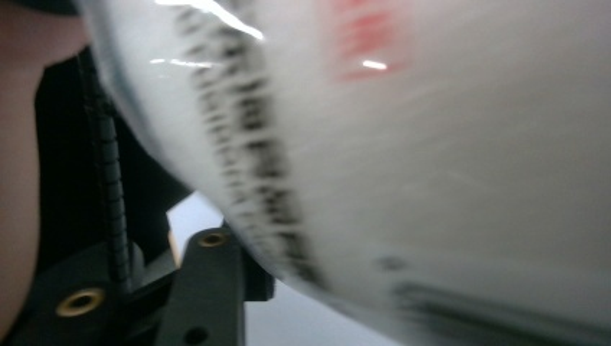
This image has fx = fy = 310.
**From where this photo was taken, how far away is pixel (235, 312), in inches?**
2.5 in

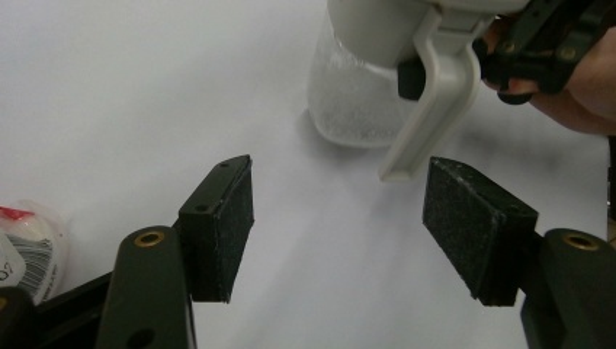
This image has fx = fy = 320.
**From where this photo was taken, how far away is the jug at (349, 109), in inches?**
7.8 in

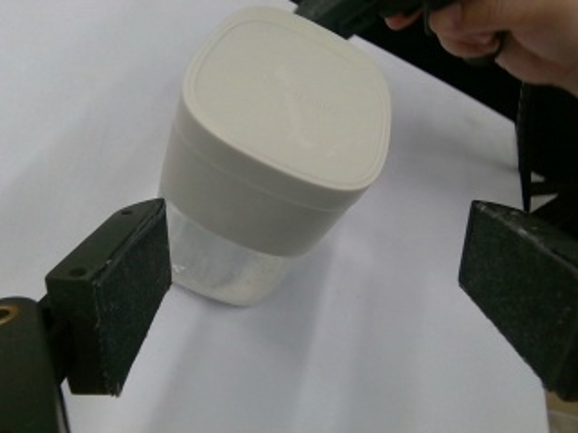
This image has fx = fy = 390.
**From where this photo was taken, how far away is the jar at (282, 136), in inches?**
5.1 in

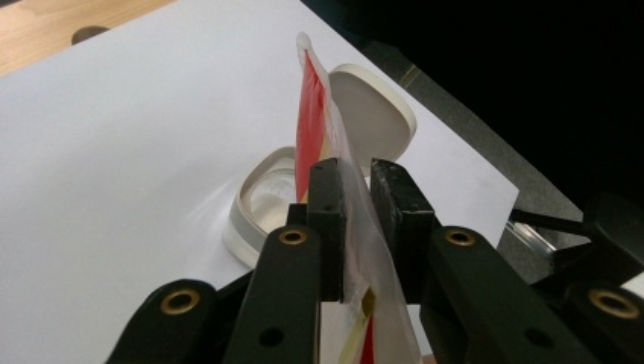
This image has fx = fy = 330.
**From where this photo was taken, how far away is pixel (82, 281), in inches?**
10.1 in

